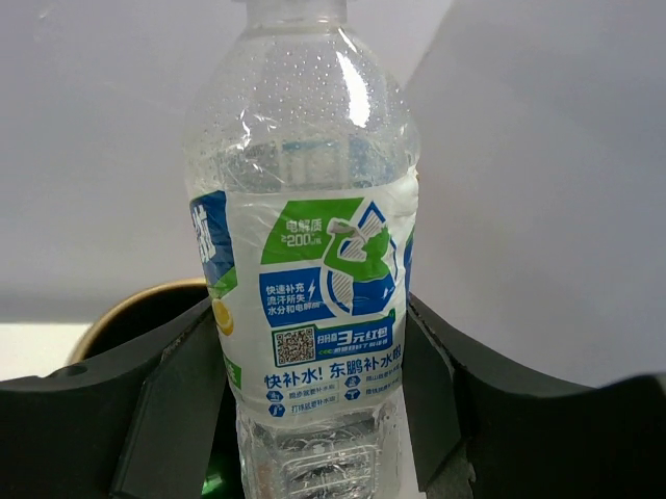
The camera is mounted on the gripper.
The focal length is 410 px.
The z-distance from the camera to the point at (474,158) is 480 mm.
The z-distance from the camera to the point at (95,432) is 61 mm.
The z-distance from the camera to the point at (143,469) is 77 mm.
The z-distance from the camera to the point at (636,61) is 359 mm.
